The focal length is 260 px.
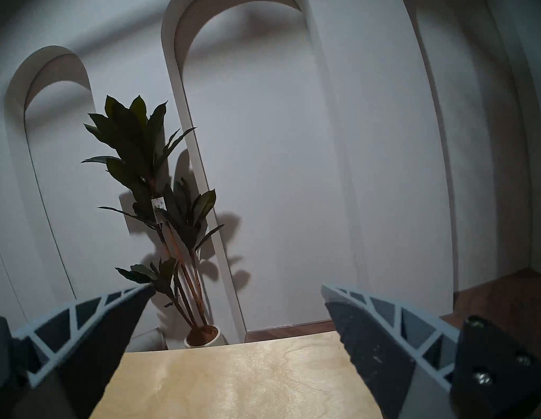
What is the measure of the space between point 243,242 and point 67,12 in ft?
6.08

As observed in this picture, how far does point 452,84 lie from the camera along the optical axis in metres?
1.43

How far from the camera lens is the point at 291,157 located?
1522 mm

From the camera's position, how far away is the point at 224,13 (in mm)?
1393

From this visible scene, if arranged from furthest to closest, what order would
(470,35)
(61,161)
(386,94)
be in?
(61,161), (470,35), (386,94)

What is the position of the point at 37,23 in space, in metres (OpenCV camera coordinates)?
(-1.506, -1.257, 1.224)

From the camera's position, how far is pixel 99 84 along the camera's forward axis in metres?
1.29

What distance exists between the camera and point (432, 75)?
1.42m

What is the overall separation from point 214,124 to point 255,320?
1.30m

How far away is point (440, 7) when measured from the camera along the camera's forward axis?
1.34 meters

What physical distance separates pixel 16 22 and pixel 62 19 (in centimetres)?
50.0

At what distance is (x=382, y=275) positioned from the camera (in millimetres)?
1427

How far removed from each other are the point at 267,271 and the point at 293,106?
3.306 feet

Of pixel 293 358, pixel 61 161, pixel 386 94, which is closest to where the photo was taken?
pixel 293 358

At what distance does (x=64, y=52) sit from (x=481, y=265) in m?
3.06

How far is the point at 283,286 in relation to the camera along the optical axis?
5.459 ft

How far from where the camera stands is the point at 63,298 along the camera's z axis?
164.7 centimetres

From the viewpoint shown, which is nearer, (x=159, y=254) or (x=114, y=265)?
(x=159, y=254)

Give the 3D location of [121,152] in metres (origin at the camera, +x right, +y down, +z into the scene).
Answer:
(-0.648, -0.256, 1.049)

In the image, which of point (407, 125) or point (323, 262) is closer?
point (407, 125)

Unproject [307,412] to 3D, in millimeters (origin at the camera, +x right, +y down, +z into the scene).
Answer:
(52, 258, 303)

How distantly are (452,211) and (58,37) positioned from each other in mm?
2661

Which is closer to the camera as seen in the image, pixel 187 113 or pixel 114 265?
pixel 187 113
